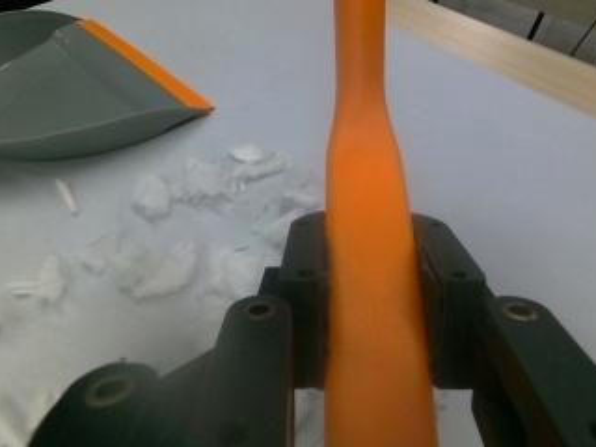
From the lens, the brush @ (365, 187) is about 8.1 centimeters away.
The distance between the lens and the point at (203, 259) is 20.8 centimeters.
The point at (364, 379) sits 7.3 centimeters from the camera.
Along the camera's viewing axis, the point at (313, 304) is 7.6 centimeters out.
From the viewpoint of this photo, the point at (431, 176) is 23.2 centimeters away.
